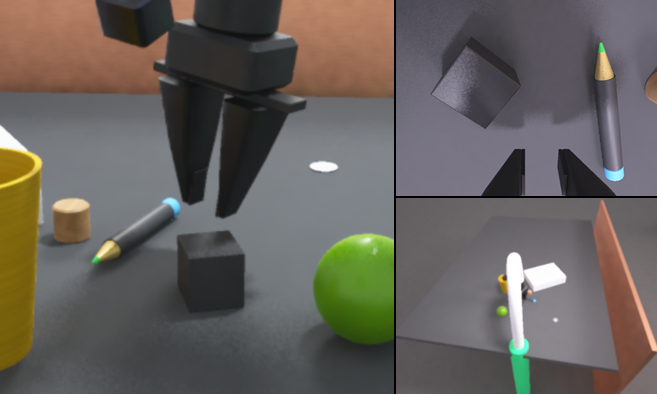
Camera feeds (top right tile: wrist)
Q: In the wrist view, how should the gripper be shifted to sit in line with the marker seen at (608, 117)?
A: right by 1.9 inches; up by 0.5 inches
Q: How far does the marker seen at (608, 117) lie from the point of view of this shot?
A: around 6.6 inches
